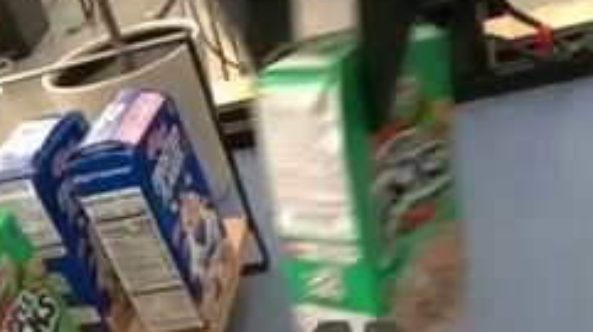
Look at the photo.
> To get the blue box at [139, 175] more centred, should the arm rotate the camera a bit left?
yes
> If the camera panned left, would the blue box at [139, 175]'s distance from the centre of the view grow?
no
